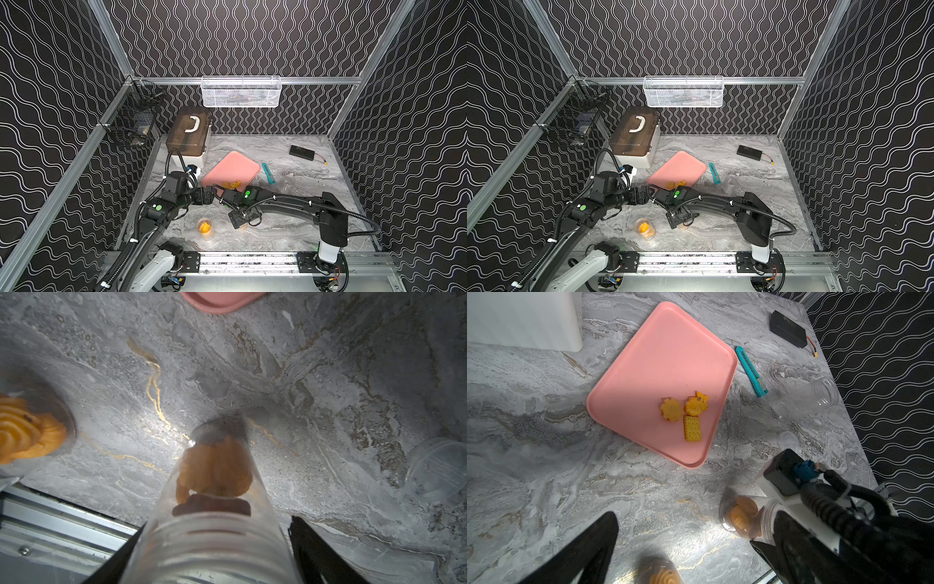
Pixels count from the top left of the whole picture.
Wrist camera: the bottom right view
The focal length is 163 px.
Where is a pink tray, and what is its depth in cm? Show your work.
Position in the image: (656, 355)
Edge pixels: (619, 354), (722, 408)
Apparent span = √((722 - 619)² + (408 - 354)²) = 116 px
Actual span ≈ 22.4 cm
Distance from the camera = focal length · actual span / apparent span = 163 · 22.4 / 116 = 31.5 cm
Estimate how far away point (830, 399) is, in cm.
34.6
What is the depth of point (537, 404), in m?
0.235
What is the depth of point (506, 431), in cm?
21.4
